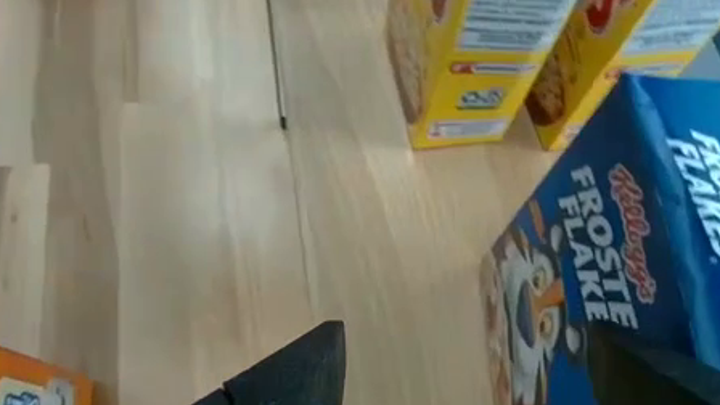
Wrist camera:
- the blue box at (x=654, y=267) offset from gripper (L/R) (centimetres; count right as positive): +4
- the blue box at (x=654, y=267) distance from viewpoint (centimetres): 10
